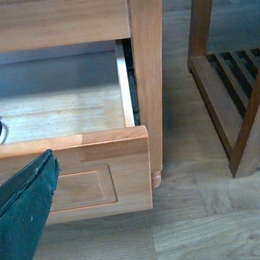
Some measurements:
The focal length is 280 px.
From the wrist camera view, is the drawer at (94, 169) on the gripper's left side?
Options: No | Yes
Yes
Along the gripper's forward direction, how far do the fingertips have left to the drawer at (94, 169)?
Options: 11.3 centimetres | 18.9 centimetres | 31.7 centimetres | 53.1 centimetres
11.3 centimetres
